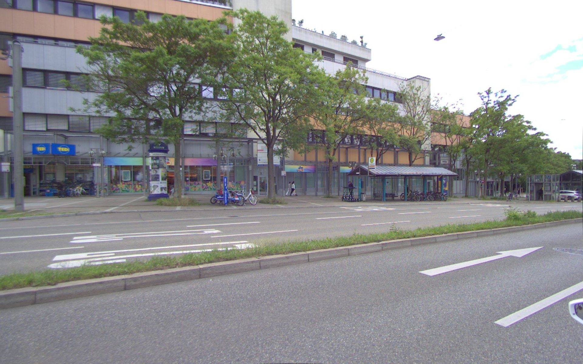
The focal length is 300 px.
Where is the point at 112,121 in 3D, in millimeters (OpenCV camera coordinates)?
(-11138, -3686, 18334)

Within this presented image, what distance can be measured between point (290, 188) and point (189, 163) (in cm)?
1083

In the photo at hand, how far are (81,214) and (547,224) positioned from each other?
64.0ft

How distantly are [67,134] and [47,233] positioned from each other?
23.4 meters

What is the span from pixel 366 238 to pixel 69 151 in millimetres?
27854

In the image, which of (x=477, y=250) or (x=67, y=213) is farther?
(x=67, y=213)

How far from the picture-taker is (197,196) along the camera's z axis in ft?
81.9

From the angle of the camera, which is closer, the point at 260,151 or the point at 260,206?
the point at 260,206

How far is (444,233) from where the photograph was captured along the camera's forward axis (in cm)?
801

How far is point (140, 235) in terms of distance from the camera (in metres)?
8.49

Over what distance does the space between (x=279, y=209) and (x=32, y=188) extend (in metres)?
26.7

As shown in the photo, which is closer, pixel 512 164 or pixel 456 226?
pixel 456 226

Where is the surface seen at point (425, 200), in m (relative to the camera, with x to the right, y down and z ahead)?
(13.16, 1.53, 29.95)

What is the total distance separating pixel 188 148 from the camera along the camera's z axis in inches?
1217

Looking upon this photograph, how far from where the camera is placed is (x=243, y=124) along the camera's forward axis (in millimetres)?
27809

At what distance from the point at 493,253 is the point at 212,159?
2629 cm

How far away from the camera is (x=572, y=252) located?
6668mm

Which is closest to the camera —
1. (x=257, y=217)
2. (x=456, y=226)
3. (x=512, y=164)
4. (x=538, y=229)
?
(x=456, y=226)

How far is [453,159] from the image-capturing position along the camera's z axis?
5276cm

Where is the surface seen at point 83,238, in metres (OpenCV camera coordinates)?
(-5.57, 1.38, 7.93)

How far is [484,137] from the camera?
37057mm

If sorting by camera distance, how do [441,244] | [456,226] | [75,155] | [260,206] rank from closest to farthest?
1. [441,244]
2. [456,226]
3. [260,206]
4. [75,155]

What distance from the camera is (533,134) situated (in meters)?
42.4
